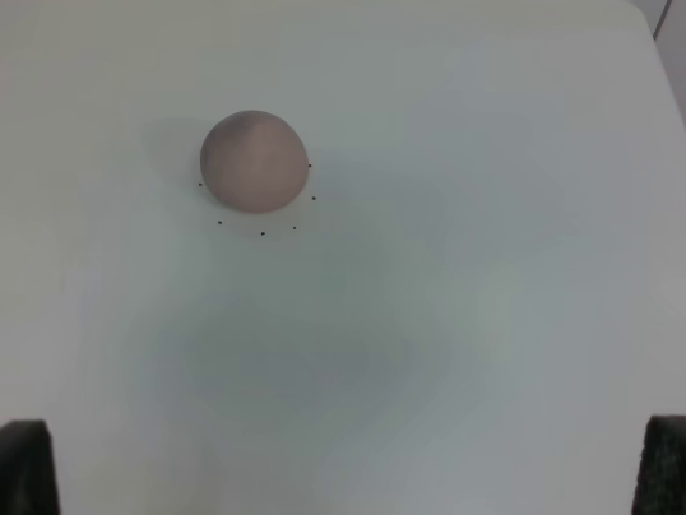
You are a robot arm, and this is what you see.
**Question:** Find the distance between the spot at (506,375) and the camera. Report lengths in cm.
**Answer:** 40.2 cm

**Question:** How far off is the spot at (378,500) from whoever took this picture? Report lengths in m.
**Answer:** 0.354 m

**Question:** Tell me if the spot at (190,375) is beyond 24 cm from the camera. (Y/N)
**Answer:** Y

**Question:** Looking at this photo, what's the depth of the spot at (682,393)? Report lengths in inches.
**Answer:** 15.7 in

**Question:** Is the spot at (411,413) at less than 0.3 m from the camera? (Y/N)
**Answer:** N

